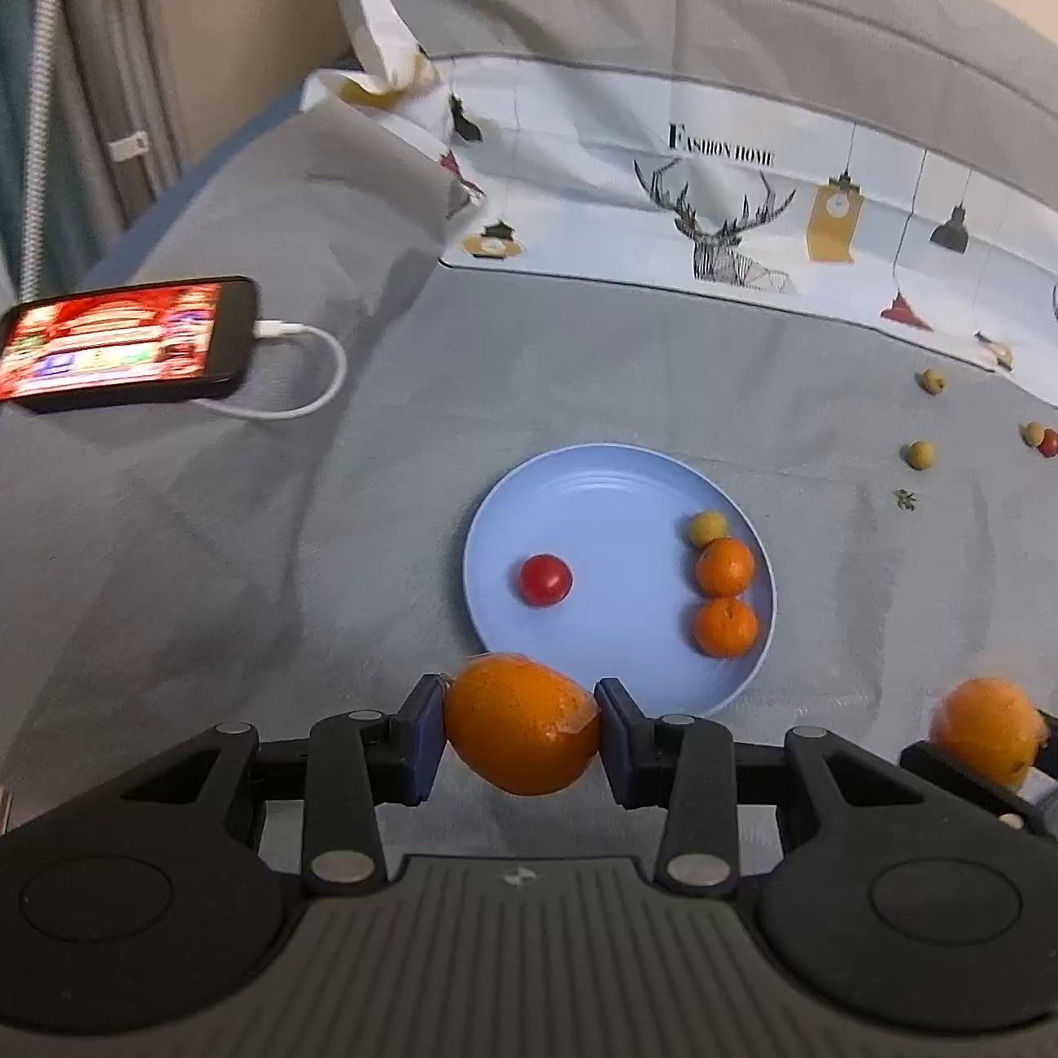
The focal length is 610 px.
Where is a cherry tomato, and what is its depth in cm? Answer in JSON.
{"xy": [543, 578], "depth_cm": 35.6}
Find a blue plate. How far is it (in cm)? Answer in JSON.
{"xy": [611, 509], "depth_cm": 40.5}
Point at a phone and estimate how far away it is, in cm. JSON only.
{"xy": [181, 339], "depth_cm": 24.3}
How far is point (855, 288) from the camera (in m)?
0.58
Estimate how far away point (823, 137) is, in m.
0.49
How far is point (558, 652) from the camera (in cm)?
35.5
